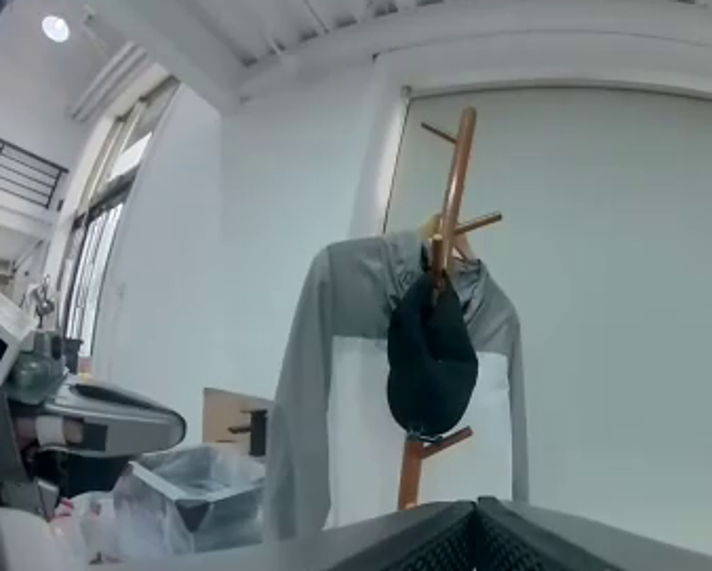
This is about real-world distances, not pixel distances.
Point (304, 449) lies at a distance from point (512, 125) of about 144.7 centimetres.
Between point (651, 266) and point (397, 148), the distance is 122.3 centimetres.
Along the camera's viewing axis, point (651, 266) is 79.6 centimetres out.
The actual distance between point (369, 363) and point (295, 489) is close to 21.1 centimetres.
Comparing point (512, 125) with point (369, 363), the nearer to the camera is point (369, 363).
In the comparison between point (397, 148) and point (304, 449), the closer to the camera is point (304, 449).
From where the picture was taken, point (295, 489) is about 38.1 centimetres away.
